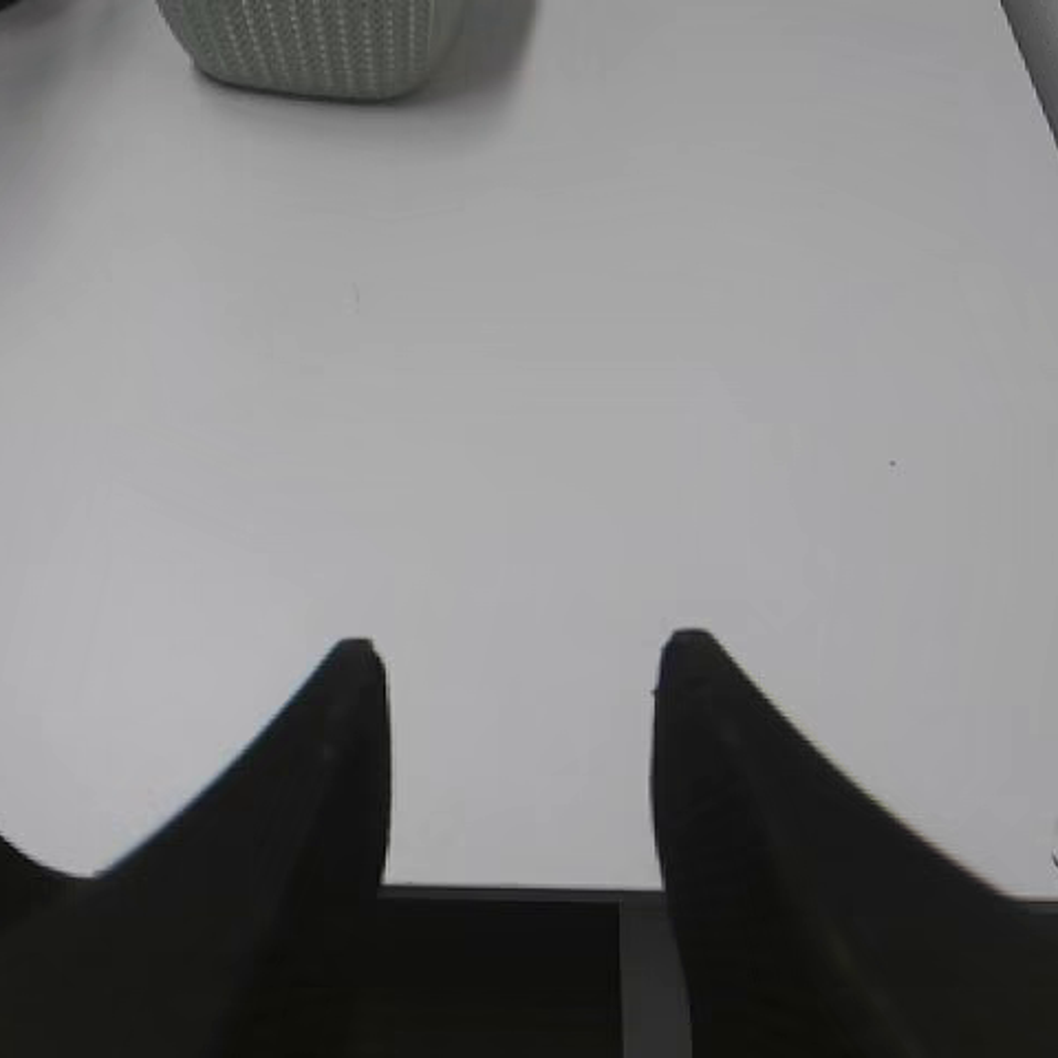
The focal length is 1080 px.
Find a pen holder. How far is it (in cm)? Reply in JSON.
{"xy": [331, 49], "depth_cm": 48.3}
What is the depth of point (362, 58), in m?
0.488
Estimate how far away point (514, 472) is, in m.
0.402
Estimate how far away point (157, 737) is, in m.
0.341
